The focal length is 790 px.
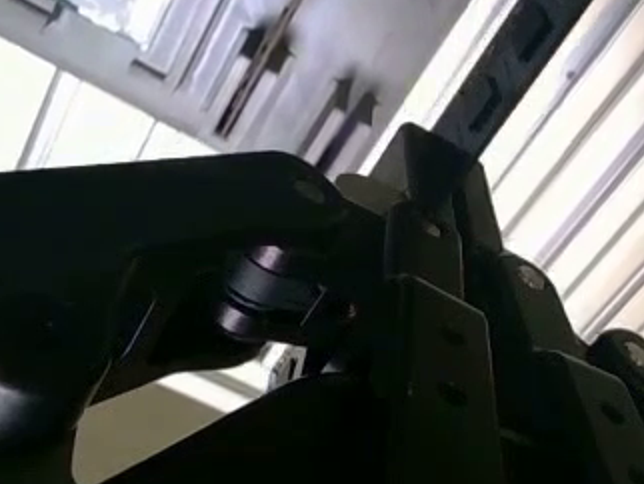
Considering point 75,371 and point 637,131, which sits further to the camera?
point 637,131

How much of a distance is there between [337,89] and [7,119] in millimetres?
129

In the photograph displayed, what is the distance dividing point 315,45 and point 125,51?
66 millimetres

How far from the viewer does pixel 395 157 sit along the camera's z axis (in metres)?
0.146

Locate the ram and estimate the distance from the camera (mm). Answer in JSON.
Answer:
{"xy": [555, 17], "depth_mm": 130}

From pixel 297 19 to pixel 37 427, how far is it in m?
0.221

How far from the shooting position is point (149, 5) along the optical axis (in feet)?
0.861

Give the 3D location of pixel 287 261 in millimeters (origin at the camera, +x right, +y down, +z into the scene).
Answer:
(-4, 2, 106)

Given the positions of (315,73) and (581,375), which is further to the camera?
(315,73)

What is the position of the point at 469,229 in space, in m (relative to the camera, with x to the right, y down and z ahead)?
(0.025, -0.002, 0.131)

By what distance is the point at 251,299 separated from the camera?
0.106 metres

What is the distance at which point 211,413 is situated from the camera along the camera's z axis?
38.3cm

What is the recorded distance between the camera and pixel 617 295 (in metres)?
0.327

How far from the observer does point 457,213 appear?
135 mm

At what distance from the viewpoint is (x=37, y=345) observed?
0.240ft

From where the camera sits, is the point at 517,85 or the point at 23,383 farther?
the point at 517,85

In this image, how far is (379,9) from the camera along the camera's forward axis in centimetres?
26.7

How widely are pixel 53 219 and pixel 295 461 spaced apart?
0.036 m
